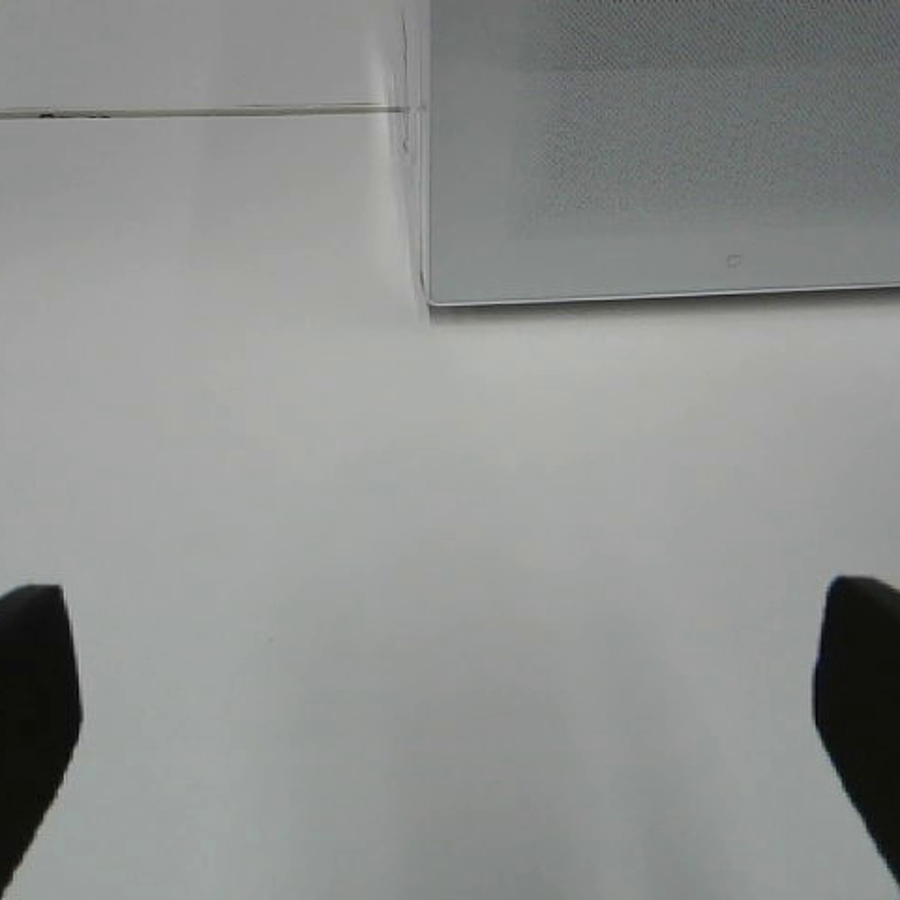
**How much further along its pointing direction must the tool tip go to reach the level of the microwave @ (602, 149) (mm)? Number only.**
341

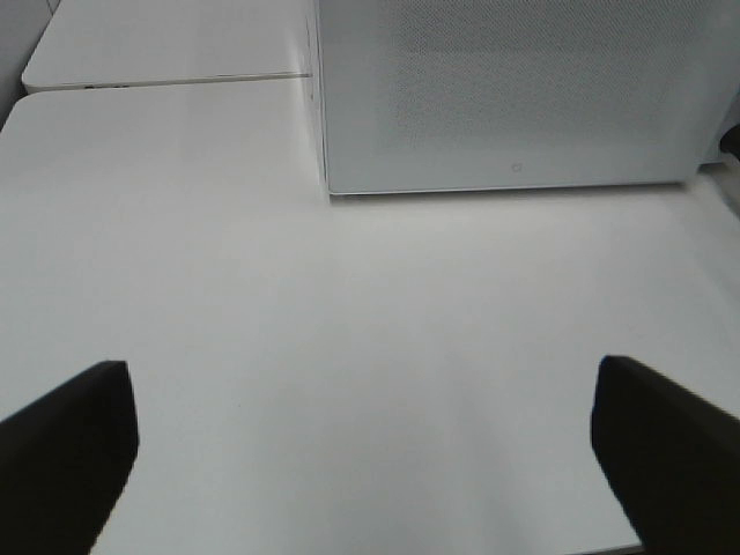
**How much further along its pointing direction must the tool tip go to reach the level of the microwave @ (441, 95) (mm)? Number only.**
361

